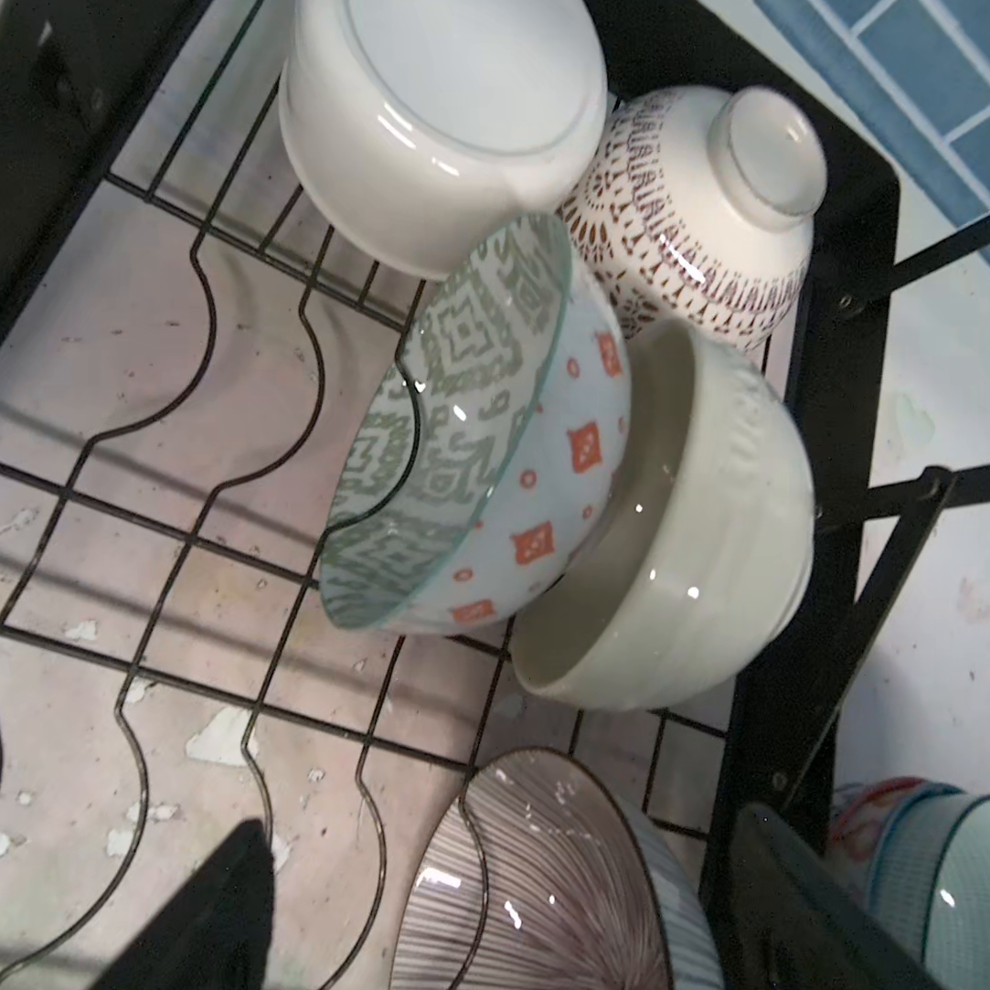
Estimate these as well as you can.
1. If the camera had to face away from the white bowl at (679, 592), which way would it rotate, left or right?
Left
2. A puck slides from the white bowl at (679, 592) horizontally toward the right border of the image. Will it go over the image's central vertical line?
No
